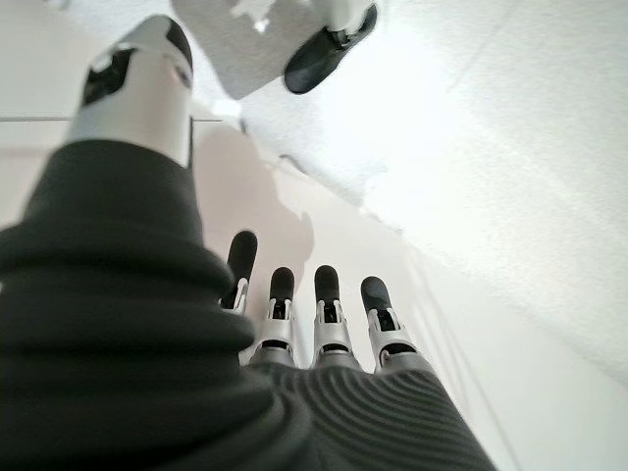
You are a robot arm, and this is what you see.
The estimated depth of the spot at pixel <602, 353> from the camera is 61.5 centimeters.
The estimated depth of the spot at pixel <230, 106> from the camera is 58.2 centimeters.
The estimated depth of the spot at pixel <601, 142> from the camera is 55.5 centimeters.
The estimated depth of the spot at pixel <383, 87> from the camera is 56.1 centimeters.
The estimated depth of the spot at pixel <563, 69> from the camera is 53.8 centimeters.
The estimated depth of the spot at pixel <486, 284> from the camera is 62.3 centimeters.
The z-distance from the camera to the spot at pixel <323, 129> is 58.5 centimeters.
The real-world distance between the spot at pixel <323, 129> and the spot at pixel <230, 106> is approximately 17.9 centimeters.
